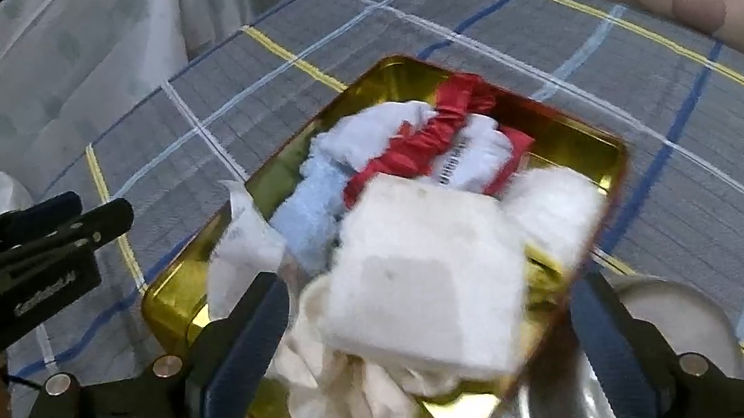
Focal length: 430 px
<question>Wider than 10cm? I mean the white tissue packet at (x=426, y=263).</question>
<answer>No.</answer>
<question>As seen in the photo, which lies farther from the camera: the white tissue packet at (x=426, y=263) or the white cloth at (x=556, y=205)?</question>
<answer>The white cloth.</answer>
<question>Find the real distance, not the image one, between the white tissue packet at (x=426, y=263) and the white cloth at (x=556, y=205).</question>
<answer>8.2cm.</answer>
